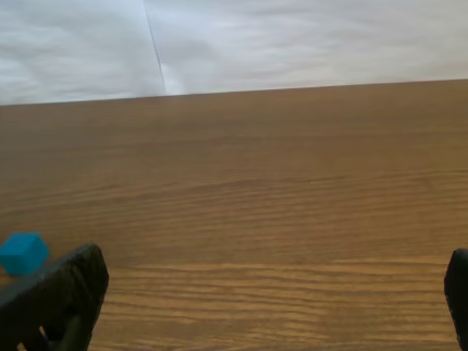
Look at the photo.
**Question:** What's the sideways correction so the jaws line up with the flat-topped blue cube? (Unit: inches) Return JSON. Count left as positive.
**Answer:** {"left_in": 9.1}

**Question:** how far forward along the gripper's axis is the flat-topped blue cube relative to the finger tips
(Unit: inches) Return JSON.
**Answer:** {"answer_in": 5.1}

